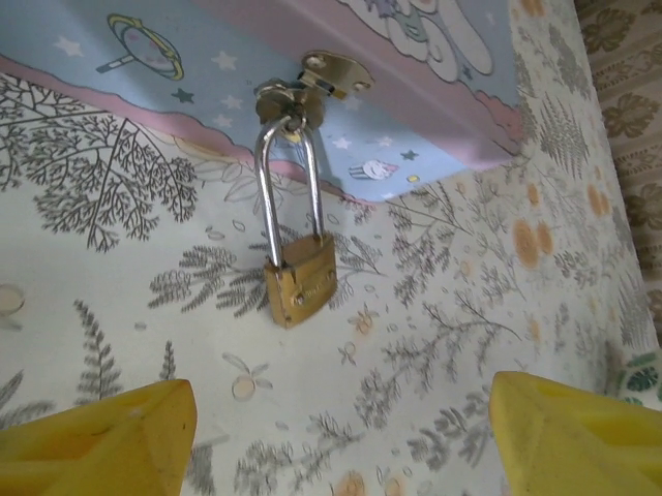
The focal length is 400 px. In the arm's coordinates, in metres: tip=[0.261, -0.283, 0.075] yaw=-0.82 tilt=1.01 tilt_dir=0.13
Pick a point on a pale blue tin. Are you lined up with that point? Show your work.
Pale blue tin: pixel (434, 73)
Spot straight below the gripper: (225, 391)
Error right in the picture: about 0.021 m
Error up in the picture: about 0.090 m
Picture right, in the arm's axes = (cos(yaw), sin(yaw)) = (cos(-0.82), sin(-0.82)) = (0.682, -0.731)
Picture up, in the arm's axes = (-sin(yaw), cos(yaw)) = (0.731, 0.682)
Move = error right * picture right + error up * picture up = 0.021 * (0.682, -0.731) + 0.090 * (0.731, 0.682) = (0.080, 0.046) m
New position = tip + move = (0.261, -0.283) + (0.080, 0.046) = (0.341, -0.237) m
Length of the move = sqrt(0.080^2 + 0.046^2) = 0.092 m
Lined up (within 0.02 m)? 0.092 >= 0.02, so no
